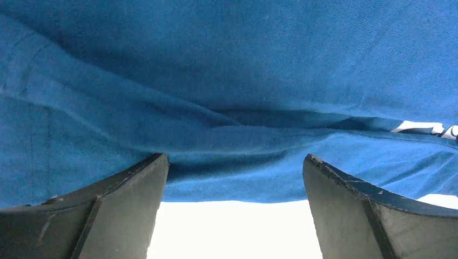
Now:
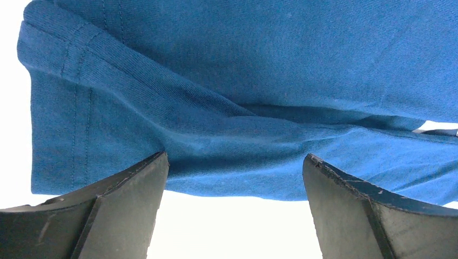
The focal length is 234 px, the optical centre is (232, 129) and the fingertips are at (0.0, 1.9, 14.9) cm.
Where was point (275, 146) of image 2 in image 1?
[254, 151]
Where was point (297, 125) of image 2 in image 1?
[277, 132]
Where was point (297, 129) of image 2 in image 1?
[276, 135]
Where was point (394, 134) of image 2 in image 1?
[374, 136]
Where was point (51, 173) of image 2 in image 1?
[5, 190]
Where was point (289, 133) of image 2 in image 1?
[268, 139]
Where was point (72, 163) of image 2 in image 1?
[31, 178]
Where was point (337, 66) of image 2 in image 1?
[318, 69]
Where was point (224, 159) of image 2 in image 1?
[202, 167]
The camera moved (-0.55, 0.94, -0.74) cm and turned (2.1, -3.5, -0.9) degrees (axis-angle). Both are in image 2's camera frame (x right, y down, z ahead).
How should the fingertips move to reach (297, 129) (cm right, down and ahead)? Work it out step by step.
Same point in image 1: (276, 135)
Lens distortion: small
Without the rotation = (276, 135) rotated by (-2.1, 3.5, 0.9) degrees = (291, 145)
Disparity in y = 145 - 129 = 16 px
Pixels from centre = 145 - 129 = 16 px
Depth = (focal length * move down - pixels from centre * move ahead) / disparity = (234 * 0.94 - 16 * (-0.74)) / 16 = (219.96 - (-11.84)) / 16 = 231.8 / 16 = 14.5 cm
Right of the camera = (x - centre x) * depth / focal length = (297 - 232) * 14.5 / 234 = 4.0 cm
Down from the camera = (y - centre y) * depth / focal length = (129 - 129) * 14.5 / 234 = 0.0 cm
Offset = (right, down, depth) - fingertips = (4.0, 0.0, 14.5) - (0.0, 1.9, 14.9) = (4.0, -1.9, -0.4) cm
Would closing now pinch that exact spot? maybe
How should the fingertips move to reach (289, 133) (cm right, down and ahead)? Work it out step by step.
Same point in image 1: (268, 139)
Lens distortion: small
Without the rotation = (268, 139) rotated by (-2.1, 3.5, 0.9) degrees = (283, 148)
Disparity in y = 148 - 133 = 15 px
Pixels from centre = 148 - 129 = 19 px
Depth = (focal length * move down - pixels from centre * move ahead) / disparity = (234 * 0.94 - 19 * (-0.74)) / 15 = (219.96 - (-14.06)) / 15 = 234.02 / 15 = 15.6 cm
Right of the camera = (x - centre x) * depth / focal length = (289 - 232) * 15.6 / 234 = 3.8 cm
Down from the camera = (y - centre y) * depth / focal length = (133 - 129) * 15.6 / 234 = 0.3 cm
Offset = (right, down, depth) - fingertips = (3.8, 0.3, 15.6) - (0.0, 1.9, 14.9) = (3.8, -1.6, 0.7) cm
Would closing now pinch that exact spot? no
